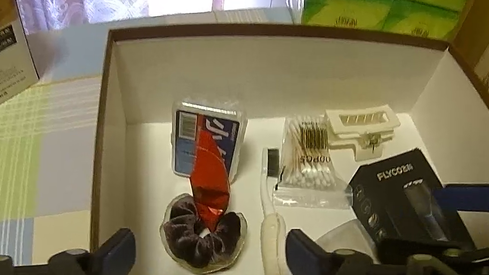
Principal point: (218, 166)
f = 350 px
> Estimate the camera-relative 3D coordinates of the white clip. Units: cm. Axes: x forward, y left, z up.
(33.8, -15.8, 2.2)
> Hey, could you tell me where the dark scrunchie sits relative to the gripper camera? Give me x, y, z in cm, with the axes defined as x forward, y left, z up.
(24.9, -0.1, -7.4)
> Report x, y, z in cm for the red packet, relative to the camera, with axes x forward, y left, z up.
(24.3, 0.1, -2.5)
